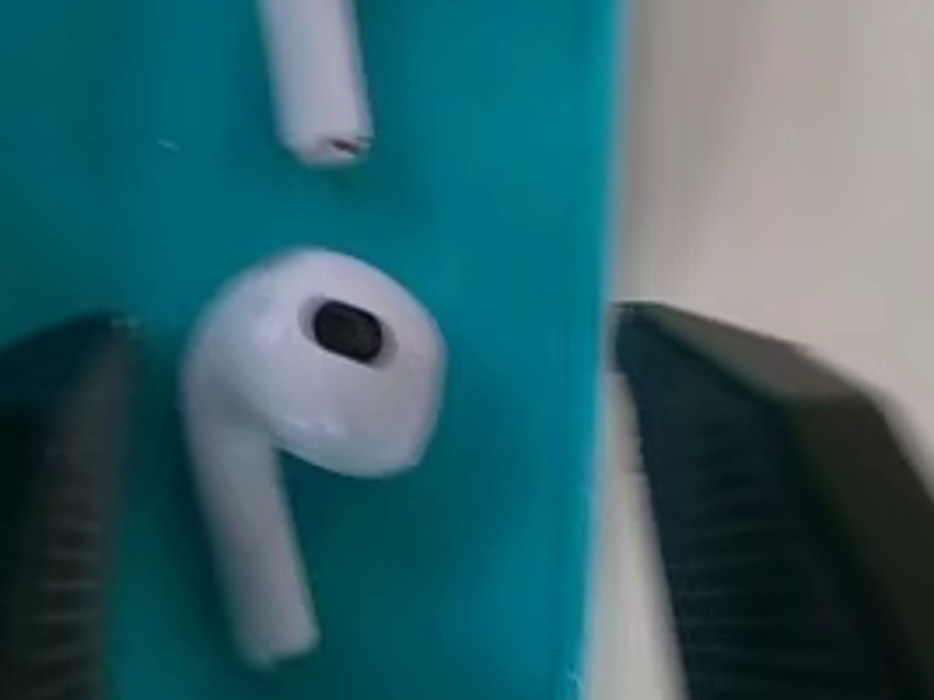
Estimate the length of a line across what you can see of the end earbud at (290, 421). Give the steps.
True size ~ 2.5 cm
Edges: (217, 549), (378, 271)
Size in pixels = sqrt((378 - 217)**2 + (549 - 271)**2) = 321 px
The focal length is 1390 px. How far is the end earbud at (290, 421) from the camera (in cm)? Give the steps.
Distance = focal length * true size / size in pixels = 1390 * 2.5 / 321 = 10.8 cm
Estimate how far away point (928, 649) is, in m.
0.06
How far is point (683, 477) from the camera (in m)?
0.09
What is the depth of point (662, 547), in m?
0.09
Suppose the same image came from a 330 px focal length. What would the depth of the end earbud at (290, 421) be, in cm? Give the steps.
Distance = focal length * true size / size in pixels = 330 * 2.5 / 321 = 2.6 cm
